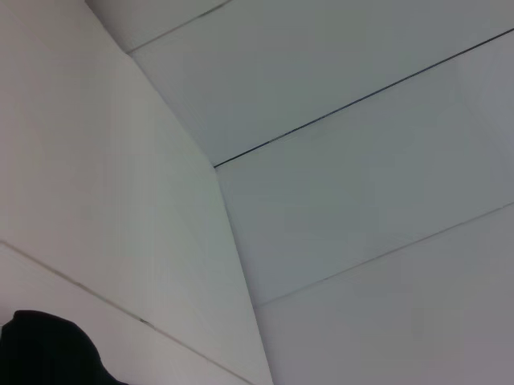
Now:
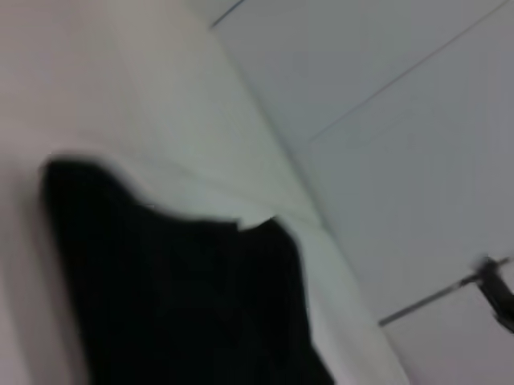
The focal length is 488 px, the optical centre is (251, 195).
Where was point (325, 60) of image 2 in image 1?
[306, 224]
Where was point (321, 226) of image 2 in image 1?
out of view
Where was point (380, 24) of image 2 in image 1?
[362, 204]
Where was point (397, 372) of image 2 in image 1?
out of view
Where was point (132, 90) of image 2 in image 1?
[114, 229]
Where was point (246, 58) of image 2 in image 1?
[234, 204]
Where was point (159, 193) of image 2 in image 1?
[110, 347]
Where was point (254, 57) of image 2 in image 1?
[241, 205]
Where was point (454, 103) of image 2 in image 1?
[421, 296]
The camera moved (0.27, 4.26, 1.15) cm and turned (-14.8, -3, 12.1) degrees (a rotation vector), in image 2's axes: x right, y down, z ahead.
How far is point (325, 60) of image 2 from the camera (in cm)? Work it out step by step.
Same point in image 1: (306, 224)
Lens distortion: small
Corrected for the turn = (306, 224) rotated by (14.8, 3, -12.1) degrees = (325, 82)
Parallax in y = 82 - 60 = 22 px
Pixels from centre = 82 - 195 = -113 px
Depth = (focal length * move down - pixels from centre * move ahead) / parallax = (488 * 4.26 - (-113) * 1.15) / 22 = (2078.88 - (-129.95)) / 22 = 2208.83 / 22 = 100.4 cm
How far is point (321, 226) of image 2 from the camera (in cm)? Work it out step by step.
Same point in image 1: out of view, so can't triangulate
Estimated depth ~ 92.1 cm
